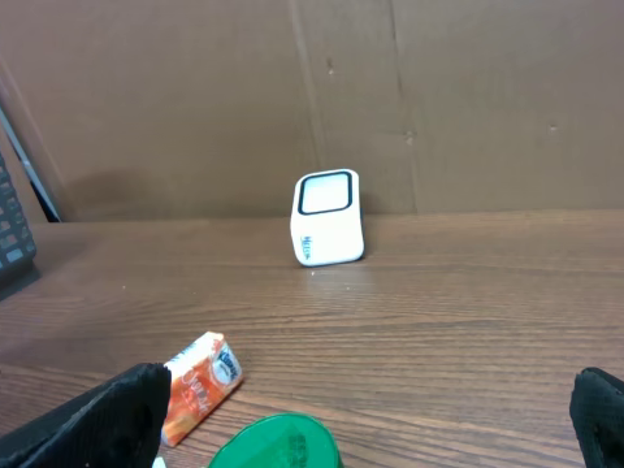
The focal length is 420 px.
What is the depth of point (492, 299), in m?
0.426
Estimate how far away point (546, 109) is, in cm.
53.2
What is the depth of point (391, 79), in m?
0.575
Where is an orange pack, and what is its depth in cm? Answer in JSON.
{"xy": [207, 372], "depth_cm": 33.6}
